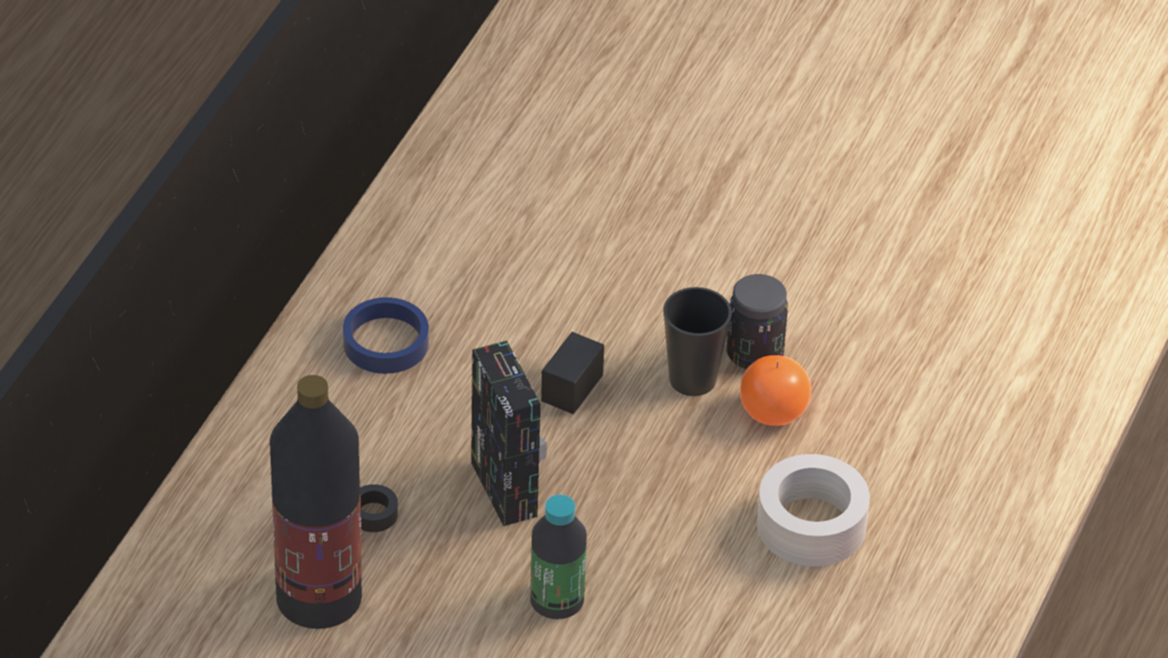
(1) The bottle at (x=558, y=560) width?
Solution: 0.2 feet.
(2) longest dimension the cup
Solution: 0.4 feet.
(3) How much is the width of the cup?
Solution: 0.2 feet.
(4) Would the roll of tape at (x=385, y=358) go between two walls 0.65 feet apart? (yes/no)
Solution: Yes.
